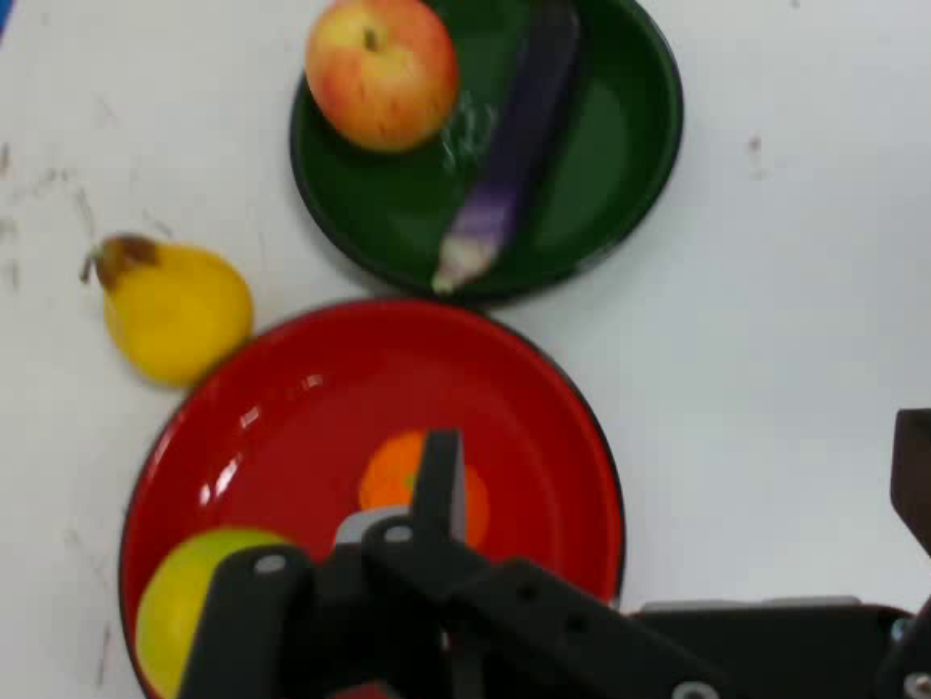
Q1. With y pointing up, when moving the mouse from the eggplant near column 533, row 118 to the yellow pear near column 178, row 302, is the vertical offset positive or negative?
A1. negative

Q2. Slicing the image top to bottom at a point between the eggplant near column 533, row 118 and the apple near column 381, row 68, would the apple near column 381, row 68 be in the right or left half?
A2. left

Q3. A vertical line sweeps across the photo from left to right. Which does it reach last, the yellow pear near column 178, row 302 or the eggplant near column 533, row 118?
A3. the eggplant

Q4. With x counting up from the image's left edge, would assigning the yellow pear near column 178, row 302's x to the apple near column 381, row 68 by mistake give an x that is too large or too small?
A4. too small

